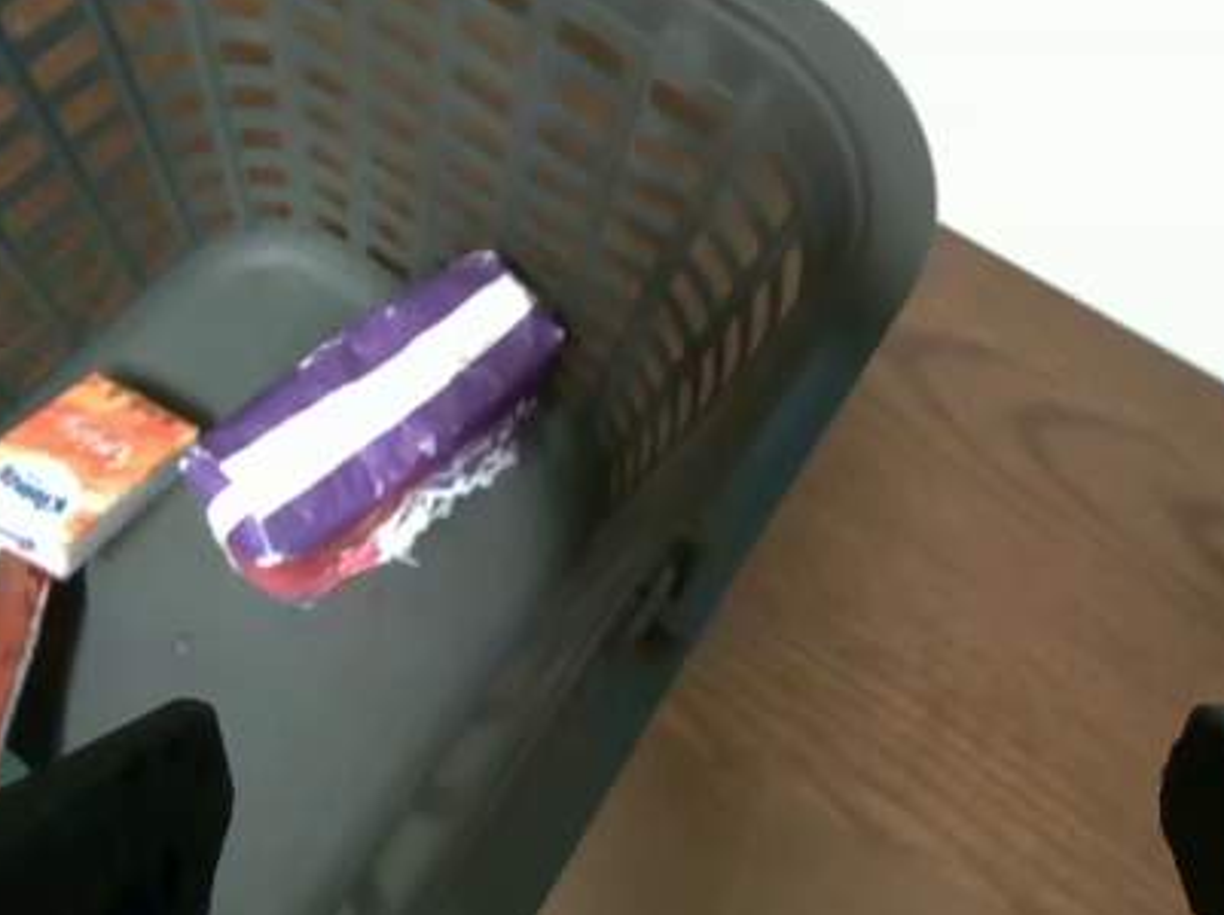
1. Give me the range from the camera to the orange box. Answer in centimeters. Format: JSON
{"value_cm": 36.6}
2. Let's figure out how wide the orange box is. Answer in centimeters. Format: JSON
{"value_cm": 7.1}
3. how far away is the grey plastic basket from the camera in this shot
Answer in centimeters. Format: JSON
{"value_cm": 34.4}
